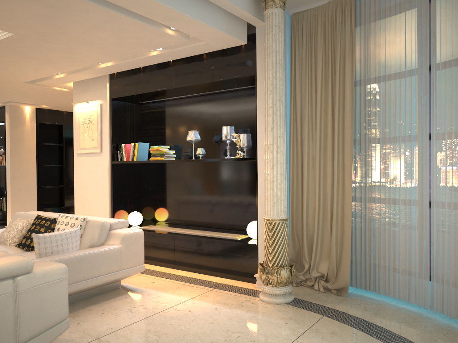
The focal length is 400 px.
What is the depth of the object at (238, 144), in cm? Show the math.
Edges: (236, 133), (238, 158)
Real size: about 28.6 cm
Size in the image = sqrt((238 - 236)^2 + (158 - 133)^2) = 25 px
Depth = focal length * real size / size in the image = 400 * 28.6 / 25 = 457.6 cm
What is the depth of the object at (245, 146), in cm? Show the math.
Edges: (245, 133), (246, 157)
Real size: about 29.8 cm
Size in the image = sqrt((246 - 245)^2 + (157 - 133)^2) = 24 px
Depth = focal length * real size / size in the image = 400 * 29.8 / 24 = 496.7 cm
